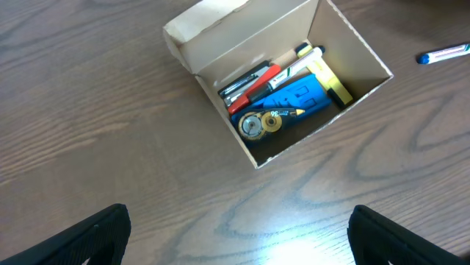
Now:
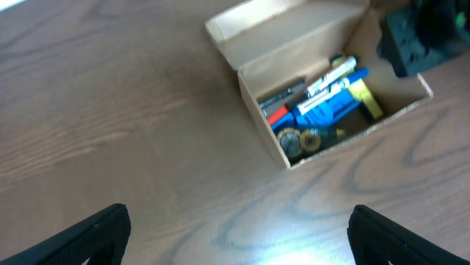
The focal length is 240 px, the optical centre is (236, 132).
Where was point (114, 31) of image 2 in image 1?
[110, 20]
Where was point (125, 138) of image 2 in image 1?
[125, 129]
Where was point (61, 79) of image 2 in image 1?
[59, 71]
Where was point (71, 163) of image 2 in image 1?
[72, 155]
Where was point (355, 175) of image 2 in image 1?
[358, 162]
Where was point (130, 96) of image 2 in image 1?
[129, 86]
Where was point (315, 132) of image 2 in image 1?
moved
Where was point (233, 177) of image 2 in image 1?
[235, 166]
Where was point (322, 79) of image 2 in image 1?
moved
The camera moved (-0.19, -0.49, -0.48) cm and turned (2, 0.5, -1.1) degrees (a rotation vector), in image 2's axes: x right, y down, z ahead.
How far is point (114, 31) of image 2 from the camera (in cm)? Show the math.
Same point in image 1: (110, 20)
Lens distortion: small
Corrected for the turn = (110, 20) rotated by (-2, -0.5, 1.1) degrees = (111, 27)
Disparity in y = 27 - 31 = -4 px, too small to triangulate
Estimated depth: about 44.1 cm
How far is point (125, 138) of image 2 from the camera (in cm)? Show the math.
Same point in image 1: (125, 129)
Lens distortion: small
Corrected for the turn = (125, 129) rotated by (-2, -0.5, 1.1) degrees = (122, 135)
Disparity in x = 122 - 125 = -3 px, too small to triangulate
Estimated depth: about 39.7 cm
